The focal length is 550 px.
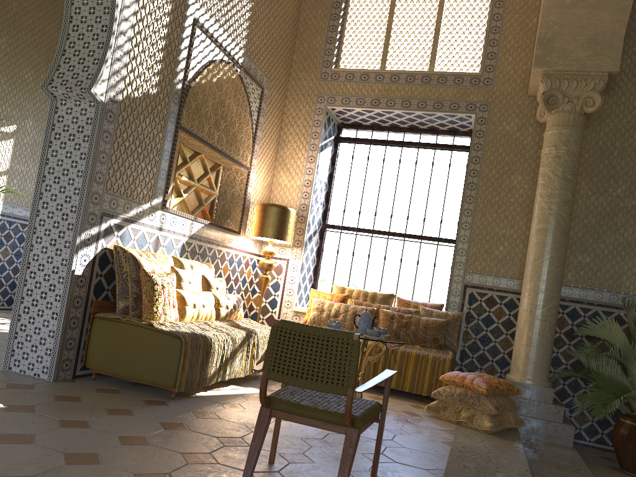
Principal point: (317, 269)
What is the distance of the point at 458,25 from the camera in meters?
10.3

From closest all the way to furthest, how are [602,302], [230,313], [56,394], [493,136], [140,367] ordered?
[56,394], [140,367], [230,313], [602,302], [493,136]

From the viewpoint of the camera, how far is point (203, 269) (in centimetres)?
820

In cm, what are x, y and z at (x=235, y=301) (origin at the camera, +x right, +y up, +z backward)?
(-124, -48, -824)

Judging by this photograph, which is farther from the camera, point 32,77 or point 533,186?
point 32,77

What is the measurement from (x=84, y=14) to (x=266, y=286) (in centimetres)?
512

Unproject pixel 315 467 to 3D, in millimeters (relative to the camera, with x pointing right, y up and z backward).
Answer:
(-18, -1625, -4496)

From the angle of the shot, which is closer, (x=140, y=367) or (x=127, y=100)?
(x=140, y=367)

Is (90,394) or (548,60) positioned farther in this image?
(548,60)

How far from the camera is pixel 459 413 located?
7189mm

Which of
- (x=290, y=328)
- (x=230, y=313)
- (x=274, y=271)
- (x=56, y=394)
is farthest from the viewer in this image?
(x=274, y=271)

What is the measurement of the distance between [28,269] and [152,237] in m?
1.62

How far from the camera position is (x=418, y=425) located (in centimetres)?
669

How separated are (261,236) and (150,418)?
192 inches

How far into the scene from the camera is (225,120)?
28.7ft

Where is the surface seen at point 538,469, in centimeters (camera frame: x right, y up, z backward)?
(253, -229, -630)

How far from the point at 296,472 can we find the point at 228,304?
13.1 ft

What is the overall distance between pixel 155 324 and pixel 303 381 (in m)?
3.06

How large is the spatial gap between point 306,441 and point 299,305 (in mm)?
5678

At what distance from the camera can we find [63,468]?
3668 mm

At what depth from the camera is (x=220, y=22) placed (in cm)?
817

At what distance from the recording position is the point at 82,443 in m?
4.19

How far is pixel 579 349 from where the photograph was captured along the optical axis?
27.4 ft
